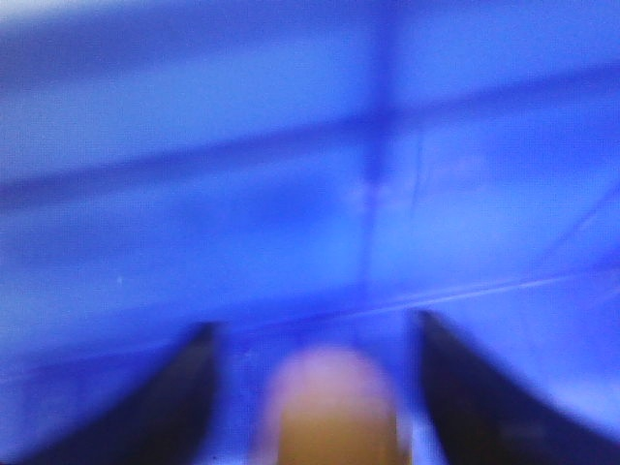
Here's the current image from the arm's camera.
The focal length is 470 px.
Tell me the distance from the viewpoint to the point at [228, 401].
(A) 18.5 inches
(B) 31.1 inches
(C) 6.5 inches
(D) 11.0 inches
(C)
camera to the point at [367, 153] distance pls
(A) 5.5 inches
(B) 3.3 inches
(B)
Along the viewing direction, how far away is the point at [528, 95]?
(A) 0.6 inches
(B) 3.0 inches
(C) 1.0 inches
(D) 1.8 inches
(B)
If you measured from the camera, would the point at [382, 125] or the point at [124, 307] be closer?
(A) the point at [124, 307]
(B) the point at [382, 125]
(B)
How far is the point at [481, 76] from where the picture was taken?
(A) 1.0 inches
(B) 1.7 inches
(C) 2.8 inches
(D) 0.6 inches
(C)
How far does the camera sit from the point at [578, 83]?
(A) 8.8 inches
(B) 1.8 inches
(C) 3.0 inches
(D) 5.1 inches
(C)
